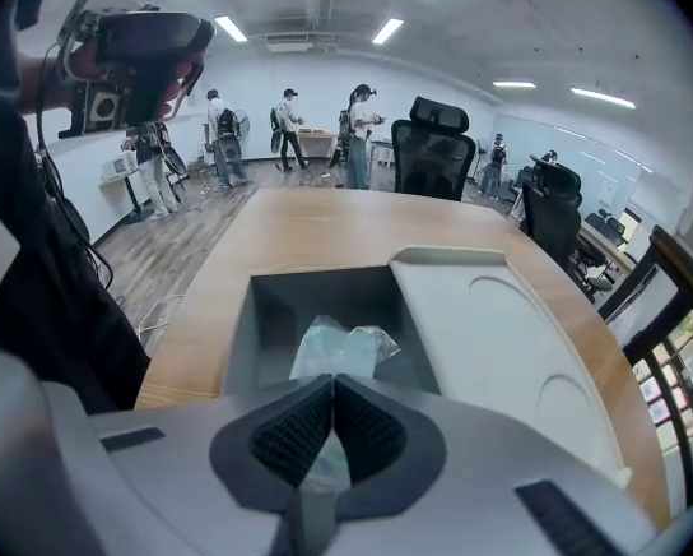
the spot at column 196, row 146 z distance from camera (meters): 3.1
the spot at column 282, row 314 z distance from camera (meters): 0.2
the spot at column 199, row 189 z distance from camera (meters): 2.6
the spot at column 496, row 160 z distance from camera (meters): 3.8
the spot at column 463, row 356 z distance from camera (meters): 0.1
